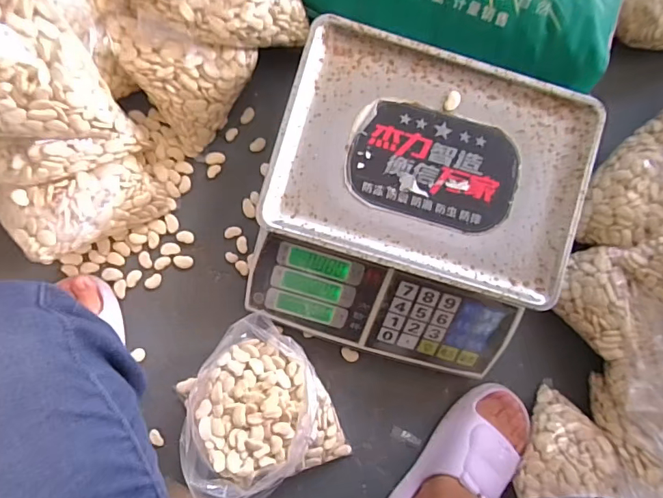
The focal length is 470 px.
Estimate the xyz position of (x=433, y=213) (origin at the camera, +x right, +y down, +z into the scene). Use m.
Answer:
(0.110, -0.039, 0.511)

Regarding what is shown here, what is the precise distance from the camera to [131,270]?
0.59m

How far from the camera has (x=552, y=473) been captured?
21.81 inches

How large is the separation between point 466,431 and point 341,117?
398mm

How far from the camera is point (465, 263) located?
20.04 inches

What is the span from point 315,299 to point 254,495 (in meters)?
0.22

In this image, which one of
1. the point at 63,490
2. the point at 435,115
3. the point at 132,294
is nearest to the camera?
the point at 63,490

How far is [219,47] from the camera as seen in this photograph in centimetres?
54.1

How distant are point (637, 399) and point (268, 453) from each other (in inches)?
17.23

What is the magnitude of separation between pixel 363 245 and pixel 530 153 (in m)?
0.21

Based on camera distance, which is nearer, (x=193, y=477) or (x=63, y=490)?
(x=63, y=490)

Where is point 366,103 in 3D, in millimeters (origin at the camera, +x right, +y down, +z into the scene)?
(37, -158, 511)

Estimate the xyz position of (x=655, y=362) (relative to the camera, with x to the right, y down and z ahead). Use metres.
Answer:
(0.375, 0.132, 0.545)

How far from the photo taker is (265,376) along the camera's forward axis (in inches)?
21.63

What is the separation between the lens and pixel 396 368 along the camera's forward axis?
60.6 centimetres

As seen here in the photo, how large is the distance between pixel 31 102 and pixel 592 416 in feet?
2.38

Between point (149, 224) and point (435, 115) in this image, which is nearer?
point (435, 115)

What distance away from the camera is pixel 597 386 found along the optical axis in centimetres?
60.6

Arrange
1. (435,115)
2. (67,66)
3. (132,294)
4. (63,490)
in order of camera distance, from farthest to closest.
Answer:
(132,294), (435,115), (67,66), (63,490)

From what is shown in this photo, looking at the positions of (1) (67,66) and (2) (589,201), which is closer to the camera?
(1) (67,66)

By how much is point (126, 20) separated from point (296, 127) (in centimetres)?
23.8

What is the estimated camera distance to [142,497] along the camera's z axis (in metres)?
0.27

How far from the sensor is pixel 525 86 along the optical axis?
51.6 centimetres
